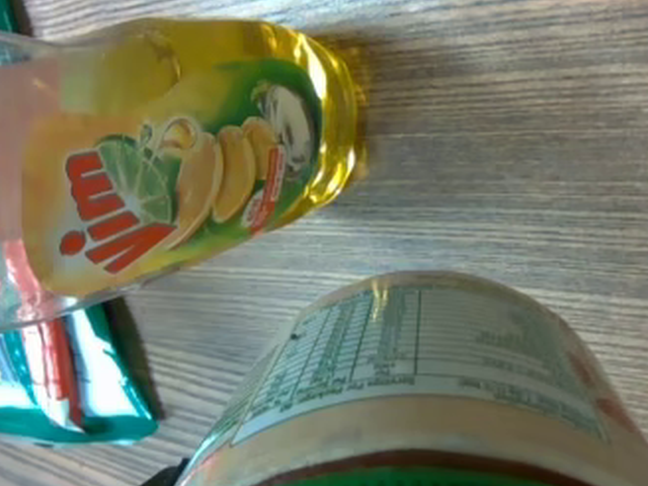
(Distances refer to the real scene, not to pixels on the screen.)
The distance separating point x=441, y=417 and point x=338, y=123 is roughly 0.143 m.
Between point x=441, y=417 and point x=93, y=159, the one that lies farther from the camera is point x=93, y=159.
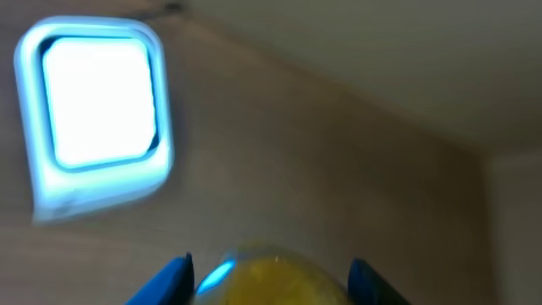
The distance separating point x=232, y=242 and point x=528, y=11 is roughly 0.364 m.
Between point x=96, y=124 and point x=528, y=11, the one that lies farther from the camera is point x=528, y=11.
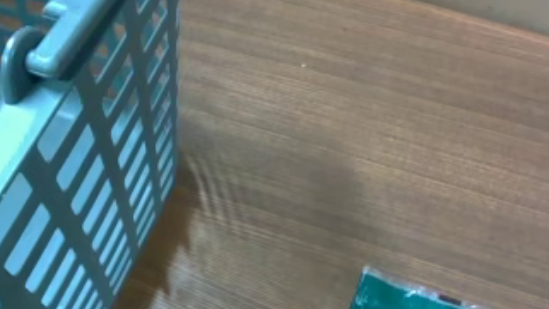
The distance separating point x=472, y=48 and point x=478, y=7 is roughly 0.044 m.
Between point x=472, y=48 and point x=57, y=24, the one that lies farther from the camera is point x=472, y=48.
